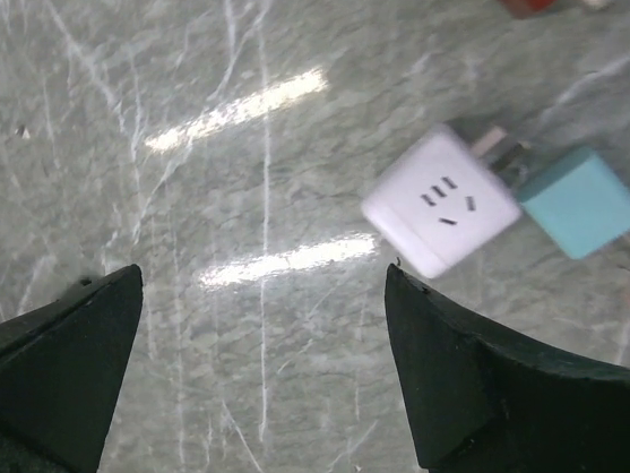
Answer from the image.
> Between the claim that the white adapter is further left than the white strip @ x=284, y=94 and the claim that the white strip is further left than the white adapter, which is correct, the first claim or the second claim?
the second claim
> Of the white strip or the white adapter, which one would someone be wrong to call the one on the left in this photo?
the white adapter
